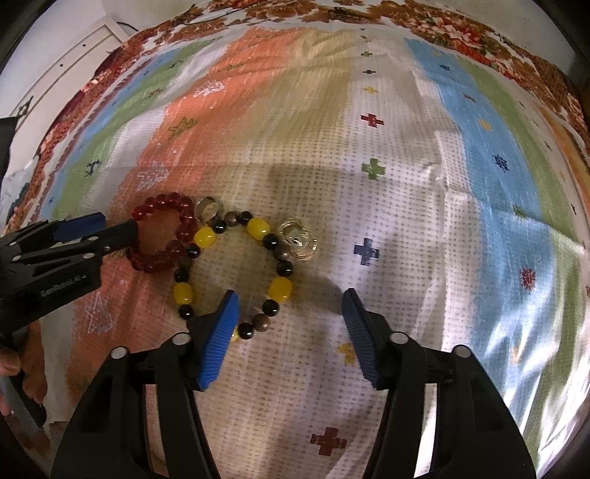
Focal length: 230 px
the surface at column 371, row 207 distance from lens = 14 cm
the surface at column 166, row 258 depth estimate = 14 cm
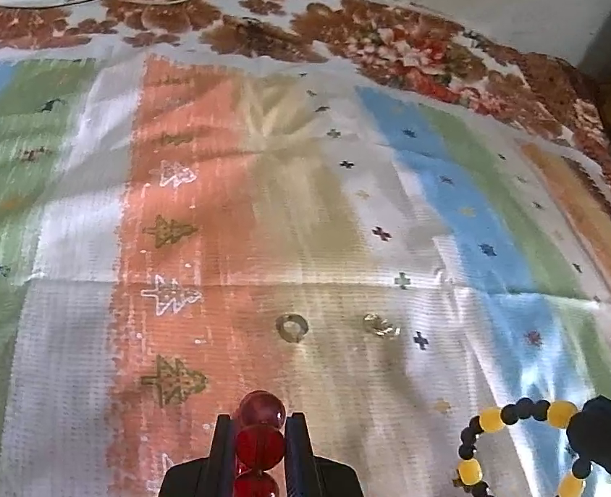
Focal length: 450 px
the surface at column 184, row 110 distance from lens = 48 cm
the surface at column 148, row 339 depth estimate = 28 cm
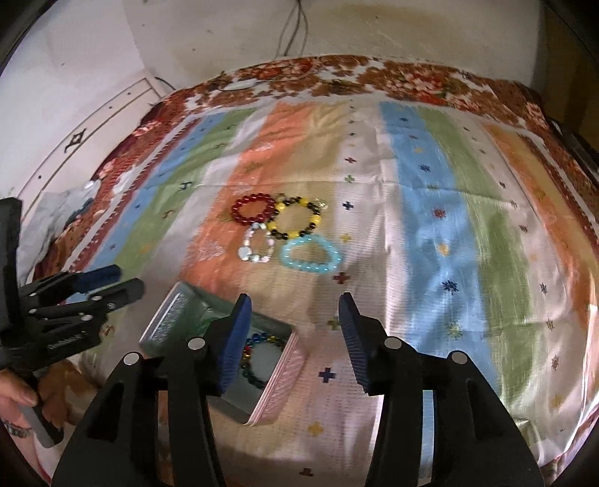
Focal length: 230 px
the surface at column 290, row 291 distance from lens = 27 cm
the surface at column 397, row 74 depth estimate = 64 cm
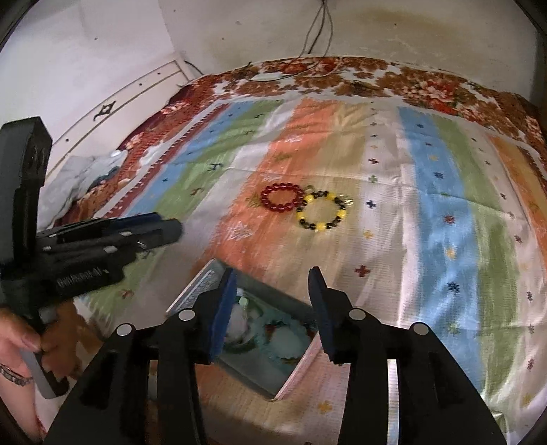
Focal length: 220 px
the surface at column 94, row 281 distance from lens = 7 cm
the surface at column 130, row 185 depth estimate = 53 cm
